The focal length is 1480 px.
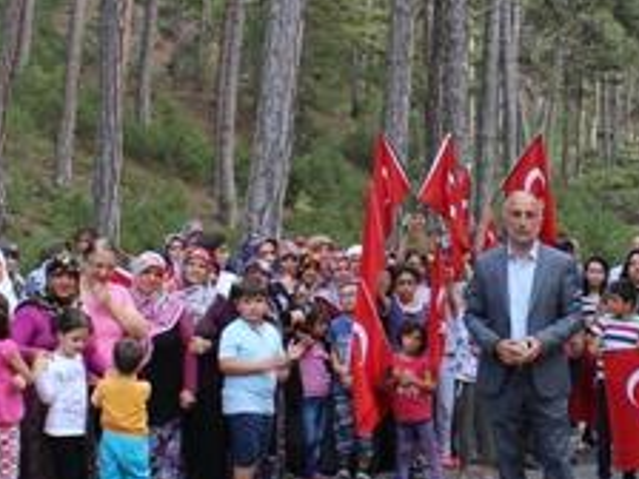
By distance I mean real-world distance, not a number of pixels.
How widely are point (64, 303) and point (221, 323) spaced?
1.25 m

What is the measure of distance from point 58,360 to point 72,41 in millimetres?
19134

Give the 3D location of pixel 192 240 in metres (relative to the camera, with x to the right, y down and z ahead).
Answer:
(-0.99, 0.01, 11.89)

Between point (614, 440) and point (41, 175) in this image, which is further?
point (41, 175)

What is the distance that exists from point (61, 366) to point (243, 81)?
3247cm

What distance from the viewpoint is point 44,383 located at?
9615 mm

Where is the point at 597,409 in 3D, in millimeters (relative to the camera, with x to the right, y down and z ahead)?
(2396, 1464, 12651)

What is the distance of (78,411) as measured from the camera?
9.77m

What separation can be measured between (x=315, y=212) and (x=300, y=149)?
4387 mm

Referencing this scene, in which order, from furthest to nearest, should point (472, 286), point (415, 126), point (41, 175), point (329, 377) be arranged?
point (415, 126) > point (41, 175) > point (329, 377) > point (472, 286)

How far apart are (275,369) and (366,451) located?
1629 mm

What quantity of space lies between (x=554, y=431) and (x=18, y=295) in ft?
15.7

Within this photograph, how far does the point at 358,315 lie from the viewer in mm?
10950

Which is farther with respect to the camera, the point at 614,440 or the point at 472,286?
the point at 614,440

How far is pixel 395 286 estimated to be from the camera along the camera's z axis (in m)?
11.9

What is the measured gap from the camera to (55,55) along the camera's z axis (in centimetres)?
3765

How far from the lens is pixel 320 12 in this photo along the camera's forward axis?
36211 millimetres

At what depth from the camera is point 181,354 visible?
1069 centimetres

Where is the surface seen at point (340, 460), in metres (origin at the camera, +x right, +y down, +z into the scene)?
(0.18, 1.77, 12.01)

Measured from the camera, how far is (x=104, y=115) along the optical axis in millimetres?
21725

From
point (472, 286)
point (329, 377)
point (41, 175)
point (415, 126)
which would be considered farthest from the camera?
point (415, 126)

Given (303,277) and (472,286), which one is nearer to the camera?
(472,286)

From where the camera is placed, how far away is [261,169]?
1564cm
